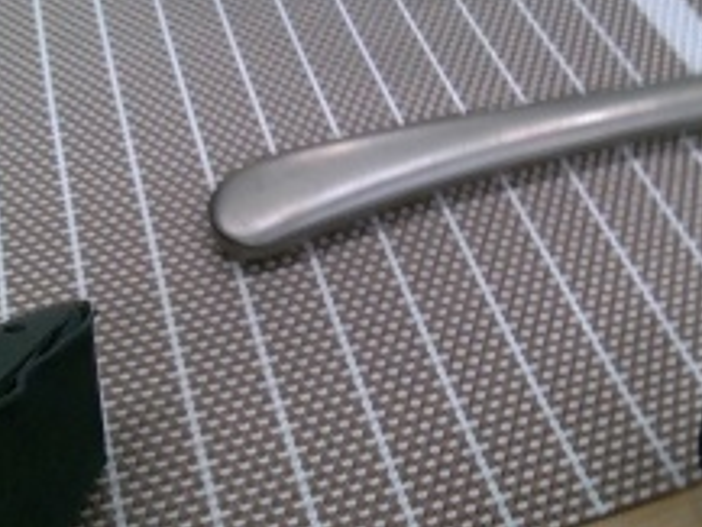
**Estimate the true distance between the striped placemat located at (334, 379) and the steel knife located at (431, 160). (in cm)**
About 5 centimetres, straight-line.

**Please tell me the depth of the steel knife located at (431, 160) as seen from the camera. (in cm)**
13 centimetres from the camera.

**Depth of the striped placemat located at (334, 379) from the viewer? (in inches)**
4 inches from the camera.

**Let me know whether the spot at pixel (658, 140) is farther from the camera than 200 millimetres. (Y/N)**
N.

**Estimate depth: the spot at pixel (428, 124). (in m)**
It's about 0.13 metres away.

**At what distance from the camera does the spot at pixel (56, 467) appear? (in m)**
About 0.08 metres from the camera.

